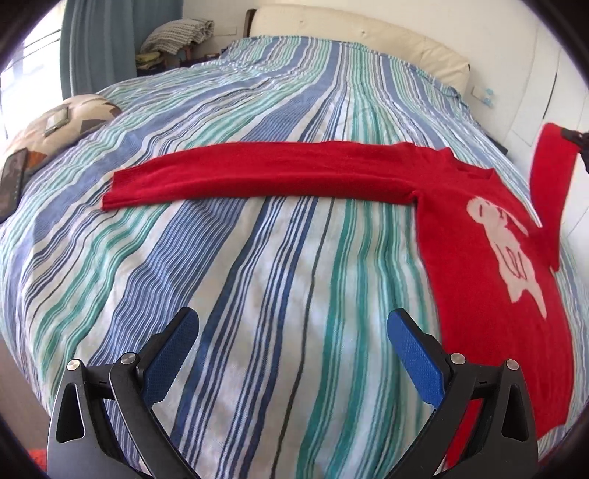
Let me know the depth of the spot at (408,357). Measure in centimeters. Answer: 7.5 centimeters
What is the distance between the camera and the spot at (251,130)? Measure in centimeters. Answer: 28.3 centimeters
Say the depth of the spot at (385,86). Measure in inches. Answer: 34.3 inches
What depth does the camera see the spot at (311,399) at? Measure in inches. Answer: 4.0 inches
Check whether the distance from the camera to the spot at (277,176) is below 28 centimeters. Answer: yes
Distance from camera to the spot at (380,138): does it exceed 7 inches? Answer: yes
